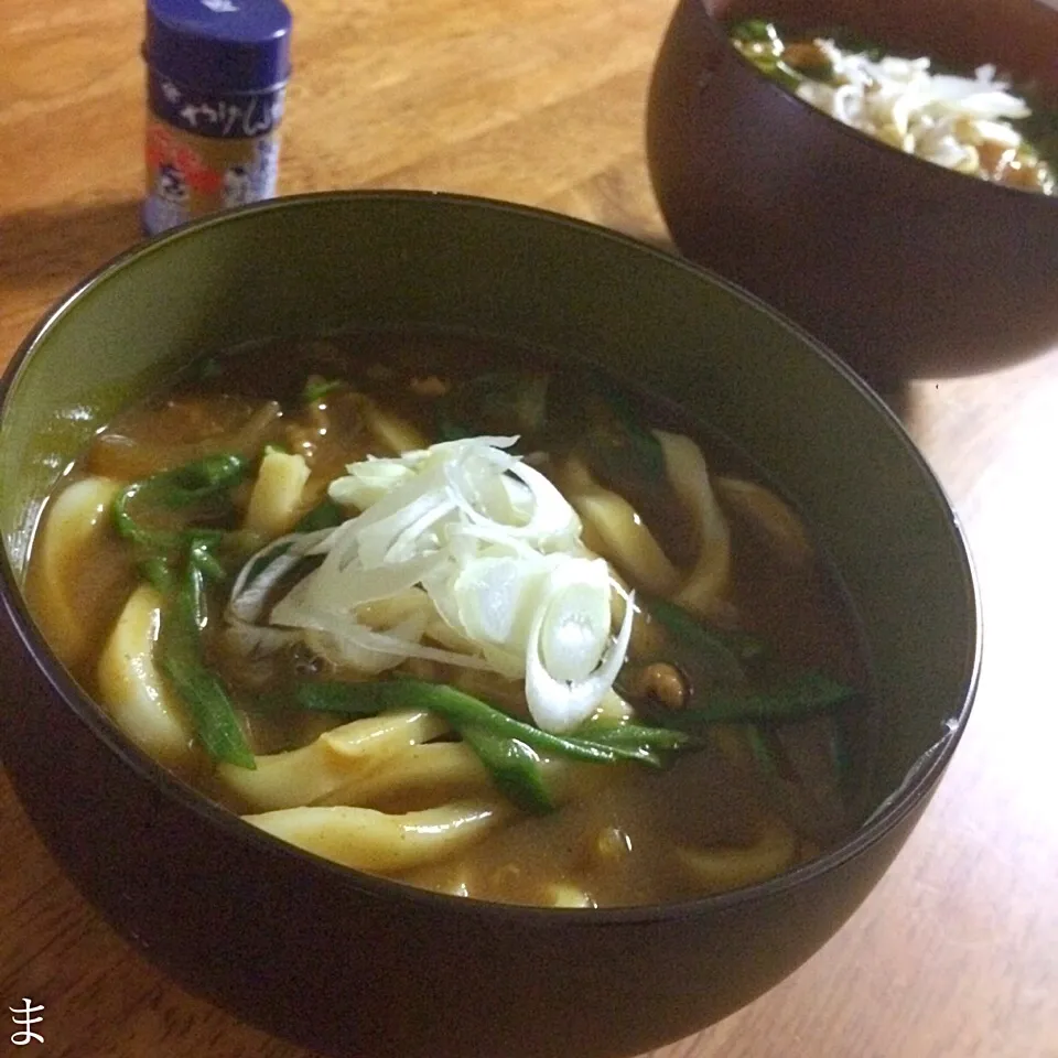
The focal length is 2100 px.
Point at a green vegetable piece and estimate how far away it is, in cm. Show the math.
Pixel: (498, 732)
Endpoints: (293, 689), (693, 745)
Apparent span = √((693 − 293)² + (745 − 689)²) = 404 px
Actual span ≈ 6.0 cm
Depth = focal length × actual span ÷ apparent span = 2100 × 6.0 ÷ 404 = 31.2 cm
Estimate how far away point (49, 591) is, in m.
0.319
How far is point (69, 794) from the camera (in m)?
0.267
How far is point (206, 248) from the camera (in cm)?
34.2
